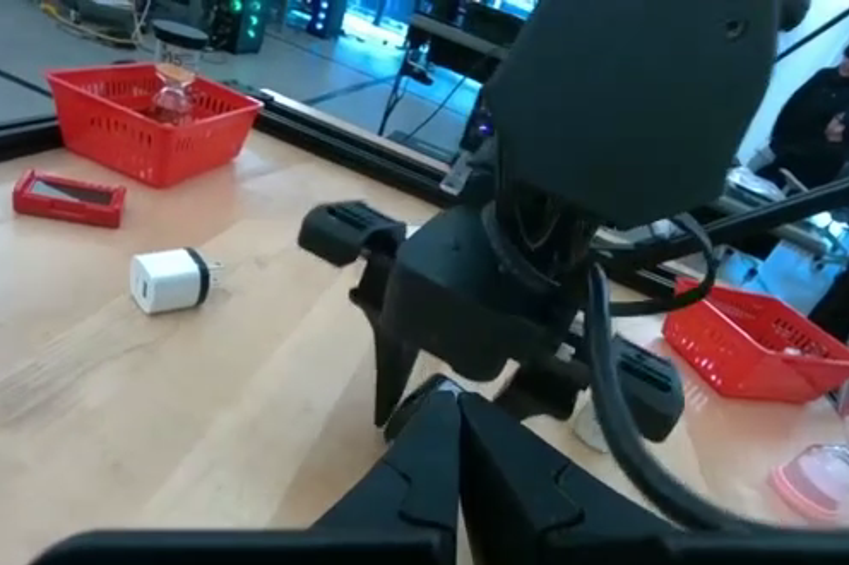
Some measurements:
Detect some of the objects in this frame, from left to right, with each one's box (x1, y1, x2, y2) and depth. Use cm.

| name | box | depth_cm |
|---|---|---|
| small red box | [14, 170, 127, 228] | 35.2 |
| red plastic basket | [48, 63, 260, 188] | 41.2 |
| white power adapter | [130, 248, 221, 315] | 30.8 |

